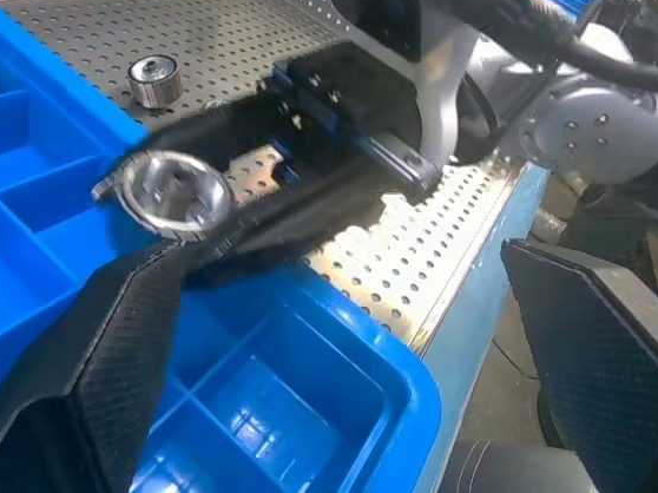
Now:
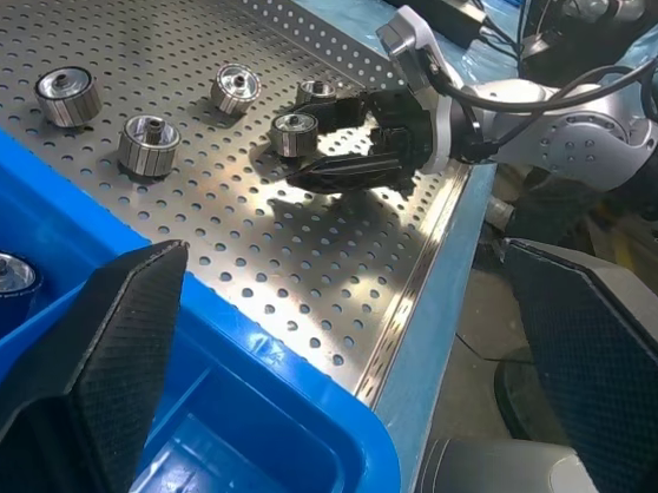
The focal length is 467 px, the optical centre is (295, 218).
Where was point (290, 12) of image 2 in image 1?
hidden
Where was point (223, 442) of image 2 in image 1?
[282, 382]
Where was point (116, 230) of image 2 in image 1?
hidden
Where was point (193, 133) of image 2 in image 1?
hidden
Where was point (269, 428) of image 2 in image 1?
[325, 367]
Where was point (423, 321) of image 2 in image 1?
[467, 306]
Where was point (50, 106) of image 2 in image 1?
[140, 89]
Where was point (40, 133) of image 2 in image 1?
[130, 112]
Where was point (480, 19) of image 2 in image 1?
hidden
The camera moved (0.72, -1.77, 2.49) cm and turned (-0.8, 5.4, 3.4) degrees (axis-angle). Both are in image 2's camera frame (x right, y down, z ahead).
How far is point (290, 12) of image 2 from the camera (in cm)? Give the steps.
Match in image 1: hidden, so can't triangulate
Depth by eye ≈ 52.2 cm
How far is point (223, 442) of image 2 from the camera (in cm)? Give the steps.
Match in image 1: (282, 382)
Lens distortion: small
With the camera's turn undone = (282, 382) rotated by (0.8, -5.4, -3.4) degrees = (248, 377)
Disparity in y = 377 − 442 = -65 px
Pixels from centre = 377 − 218 = 159 px
Depth = (focal length × move down − pixels from centre × move ahead) ÷ disparity = (467 × (-1.77) − 159 × 2.49) ÷ (-65) = (-826.59 − 395.91) ÷ (-65) = -1222.5 ÷ (-65) = 18.8 cm
